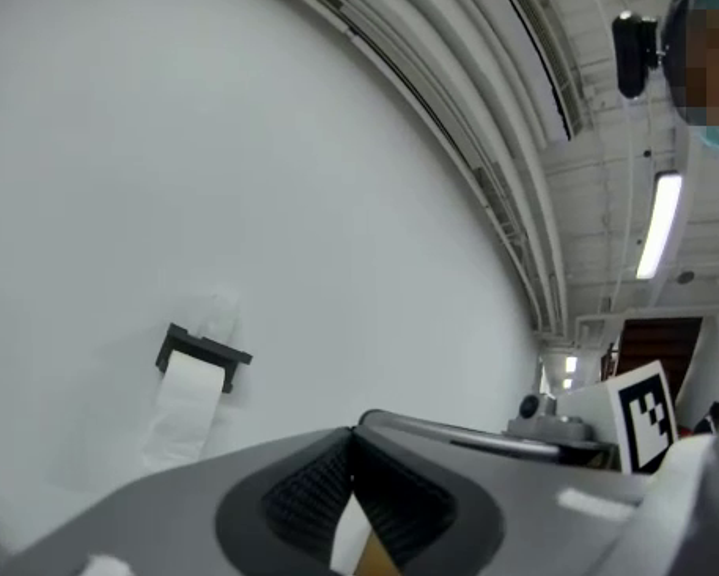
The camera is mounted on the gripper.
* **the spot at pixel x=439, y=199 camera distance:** 1243 mm.
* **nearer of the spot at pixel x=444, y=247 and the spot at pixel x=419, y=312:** The spot at pixel x=419, y=312.
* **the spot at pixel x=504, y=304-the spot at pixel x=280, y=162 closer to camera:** The spot at pixel x=280, y=162.
